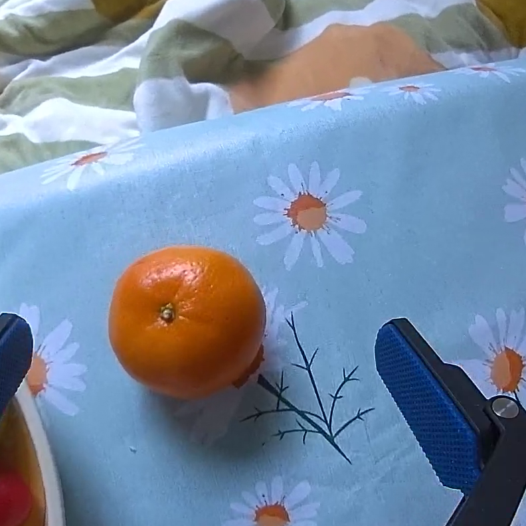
To get the cream bowl at (50, 467) more centred, should the arm rotate the camera a bit right? -> no
To centre the cream bowl at (50, 467) by extending the frame, which side should I extend, left or right? -> left
